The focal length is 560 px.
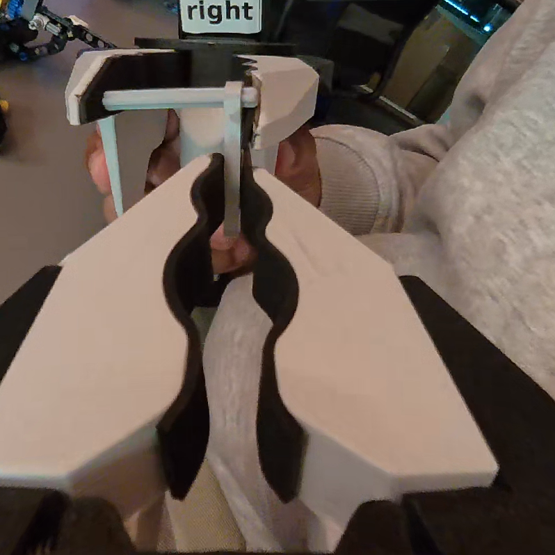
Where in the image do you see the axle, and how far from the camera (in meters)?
[168,100], 0.133 meters

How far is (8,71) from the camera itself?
1.040 feet

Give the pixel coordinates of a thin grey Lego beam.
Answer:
[231,199]

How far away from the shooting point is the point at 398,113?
154.94 inches

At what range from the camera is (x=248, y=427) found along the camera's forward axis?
0.195 metres

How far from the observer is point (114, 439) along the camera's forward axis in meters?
0.069

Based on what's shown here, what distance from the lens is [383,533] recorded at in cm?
6.3

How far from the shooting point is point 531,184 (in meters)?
0.213

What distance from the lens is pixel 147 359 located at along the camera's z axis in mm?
80

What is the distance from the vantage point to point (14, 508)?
0.205 ft
